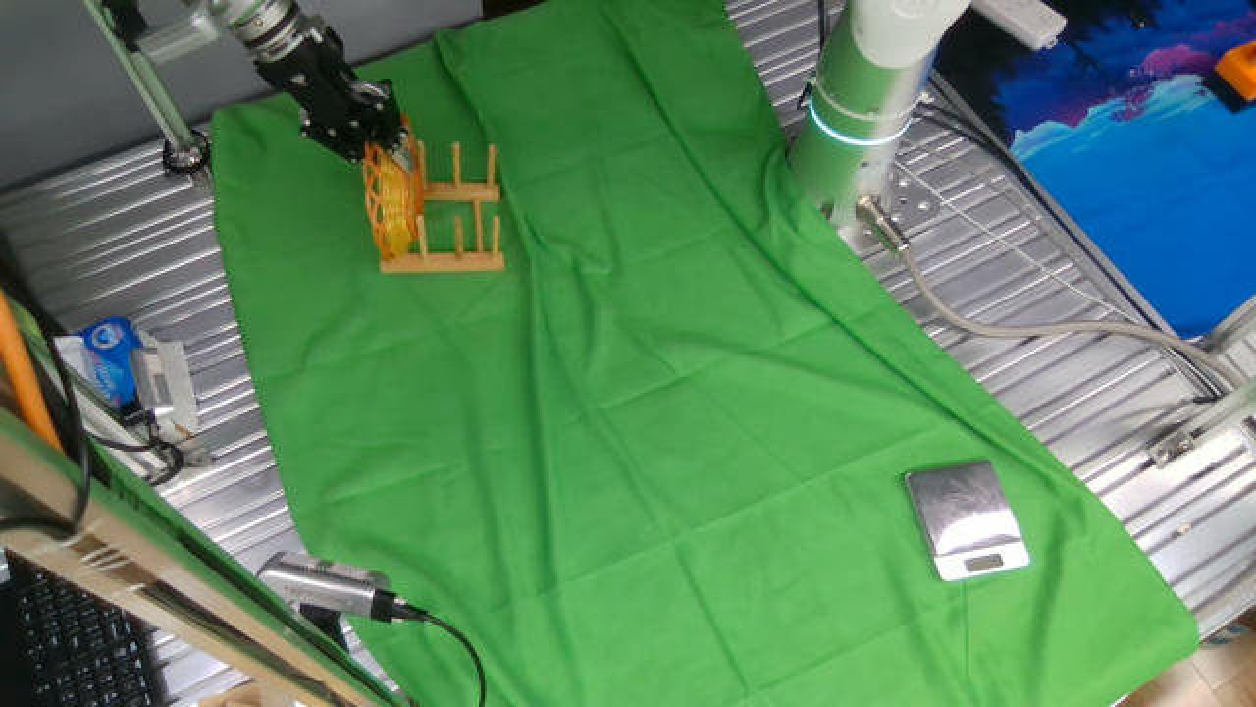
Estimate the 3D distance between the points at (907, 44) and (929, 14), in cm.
4.3
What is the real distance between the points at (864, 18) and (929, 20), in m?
0.063
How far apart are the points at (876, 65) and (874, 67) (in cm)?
0.3
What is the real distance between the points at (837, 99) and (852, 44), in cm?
8.1
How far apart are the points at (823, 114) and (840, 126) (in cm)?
2.6
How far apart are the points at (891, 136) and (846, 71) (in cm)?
12.0
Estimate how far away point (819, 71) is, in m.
1.056
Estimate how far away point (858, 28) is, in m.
0.941
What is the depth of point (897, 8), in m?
0.900
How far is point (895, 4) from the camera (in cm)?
89.6
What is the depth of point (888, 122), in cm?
105.2
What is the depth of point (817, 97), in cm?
107.3
